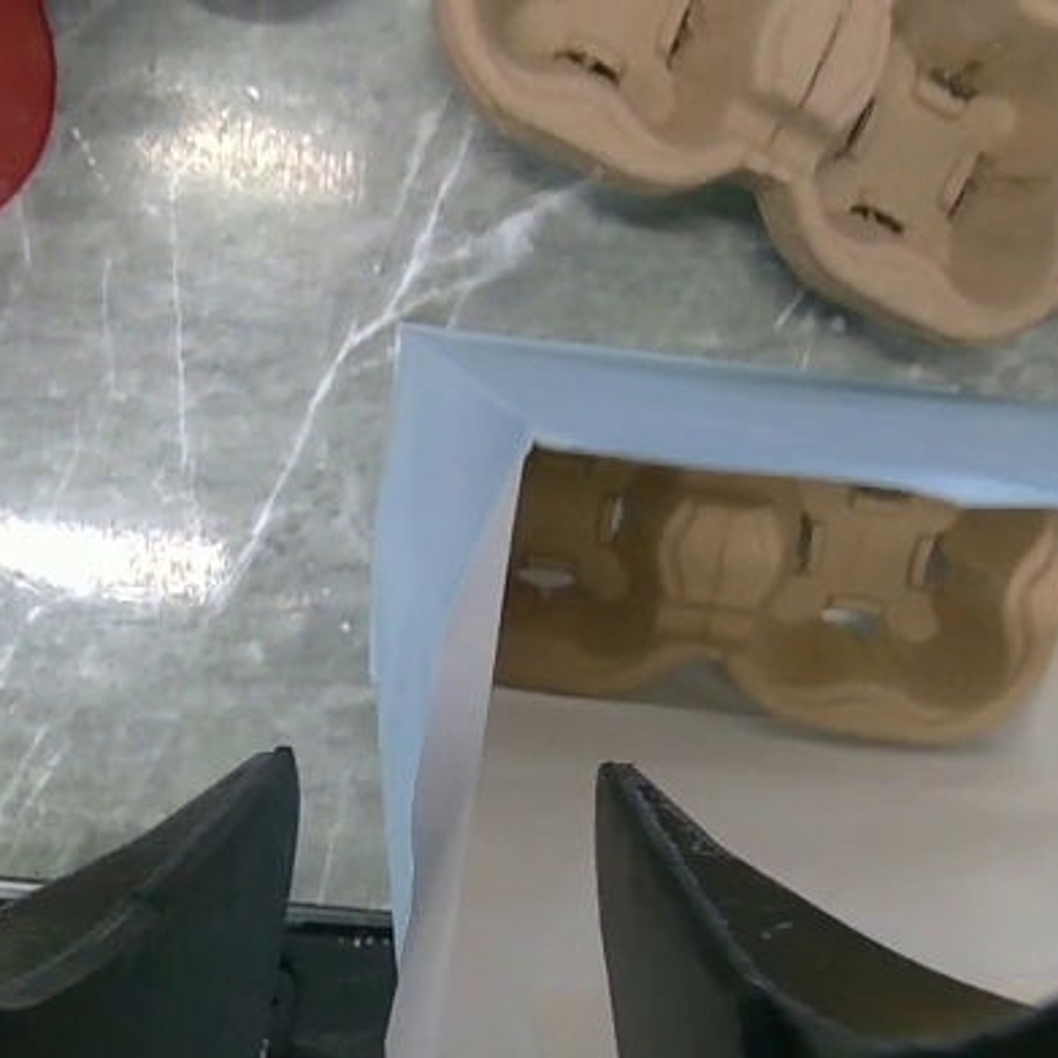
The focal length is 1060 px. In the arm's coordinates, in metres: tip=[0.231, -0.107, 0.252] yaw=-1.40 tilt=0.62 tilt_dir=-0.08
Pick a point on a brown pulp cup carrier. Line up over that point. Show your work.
Brown pulp cup carrier: pixel (943, 155)
Spot straight below the gripper: (360, 515)
Offset right in the image: about 0.192 m
Offset up in the image: about 0.120 m
Image right, in the arm's axes = (cos(yaw), sin(yaw)) = (cos(-1.40), sin(-1.40)) = (0.170, -0.985)
Image up, in the arm's axes = (-sin(yaw), cos(yaw)) = (0.985, 0.170)
Move = offset right * image right + offset up * image up = 0.192 * (0.170, -0.985) + 0.120 * (0.985, 0.170) = (0.151, -0.169) m
Goal = tip + move = (0.231, -0.107) + (0.151, -0.169) = (0.382, -0.276) m
Length of the move = sqrt(0.151^2 + (-0.169)^2) = 0.227 m
Lined up to begin with (within 0.02 m)? 0.227 >= 0.02, so no
